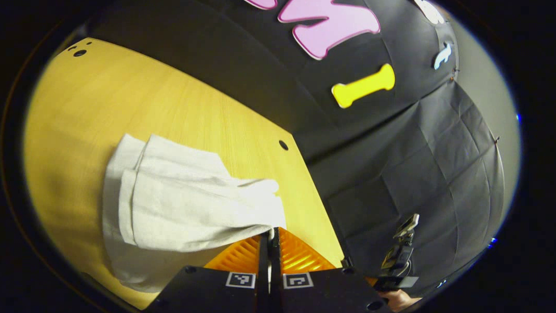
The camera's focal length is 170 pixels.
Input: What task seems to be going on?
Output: The gripper seems to be handling or folding a cloth on the table.
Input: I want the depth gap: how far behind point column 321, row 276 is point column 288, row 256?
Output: Roughly 1.1 in farther from the camera.
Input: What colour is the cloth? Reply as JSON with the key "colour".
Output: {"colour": "white"}
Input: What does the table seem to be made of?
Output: The table seems to be made of wood or a wood-look board.
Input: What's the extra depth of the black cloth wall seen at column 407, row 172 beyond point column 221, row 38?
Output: It's 19.7 in farther away.
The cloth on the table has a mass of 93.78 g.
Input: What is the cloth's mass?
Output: 93.78 g
